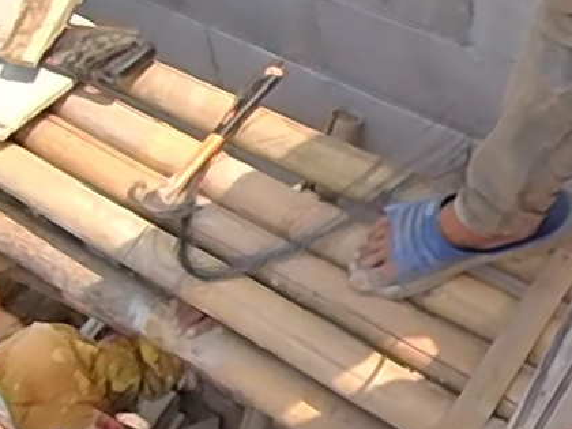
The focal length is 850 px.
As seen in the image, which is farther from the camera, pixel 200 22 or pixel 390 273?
pixel 200 22

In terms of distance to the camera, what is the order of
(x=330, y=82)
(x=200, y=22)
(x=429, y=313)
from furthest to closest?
(x=200, y=22)
(x=330, y=82)
(x=429, y=313)

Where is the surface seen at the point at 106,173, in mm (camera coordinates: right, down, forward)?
(-269, -62, 1308)

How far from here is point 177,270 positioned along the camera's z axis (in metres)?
1.168

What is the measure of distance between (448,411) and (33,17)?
92.7cm

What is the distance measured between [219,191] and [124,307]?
241 mm

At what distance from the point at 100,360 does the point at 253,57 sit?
791mm

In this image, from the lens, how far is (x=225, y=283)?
114.3 cm

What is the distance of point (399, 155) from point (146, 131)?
409mm

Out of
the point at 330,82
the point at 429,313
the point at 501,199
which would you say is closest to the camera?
the point at 501,199

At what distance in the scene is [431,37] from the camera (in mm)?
1394

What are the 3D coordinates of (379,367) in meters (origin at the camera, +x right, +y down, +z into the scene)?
(0.115, 0.188, 1.046)

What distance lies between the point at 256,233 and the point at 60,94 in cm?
44.2

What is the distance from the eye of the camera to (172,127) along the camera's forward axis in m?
1.338

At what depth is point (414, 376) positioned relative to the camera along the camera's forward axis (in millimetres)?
1036

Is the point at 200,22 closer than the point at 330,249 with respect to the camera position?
No

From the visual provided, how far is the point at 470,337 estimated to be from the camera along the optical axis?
1038 millimetres

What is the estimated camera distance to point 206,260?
1.170 m

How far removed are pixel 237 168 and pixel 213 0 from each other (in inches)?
25.35

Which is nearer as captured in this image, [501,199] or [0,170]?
[501,199]

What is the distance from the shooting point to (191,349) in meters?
1.249

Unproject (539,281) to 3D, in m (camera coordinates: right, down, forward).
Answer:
(0.316, 0.083, 1.042)

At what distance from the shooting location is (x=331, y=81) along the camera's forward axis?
1.615 meters
